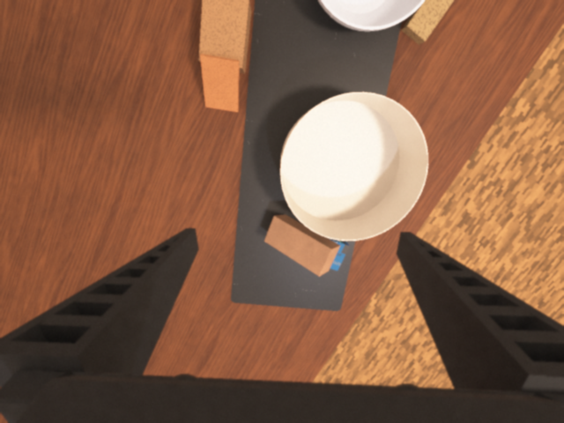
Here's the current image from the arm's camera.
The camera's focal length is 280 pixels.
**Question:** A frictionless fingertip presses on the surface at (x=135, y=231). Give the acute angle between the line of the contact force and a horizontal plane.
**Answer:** 90 deg

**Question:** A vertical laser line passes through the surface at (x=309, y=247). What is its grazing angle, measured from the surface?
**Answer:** 54 deg

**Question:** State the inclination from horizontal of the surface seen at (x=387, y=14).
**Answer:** 50 deg

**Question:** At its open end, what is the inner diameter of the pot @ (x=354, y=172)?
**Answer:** 21.2 centimeters

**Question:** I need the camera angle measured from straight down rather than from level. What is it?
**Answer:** 17 deg

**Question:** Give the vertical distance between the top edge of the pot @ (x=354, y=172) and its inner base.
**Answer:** 8.6 centimeters

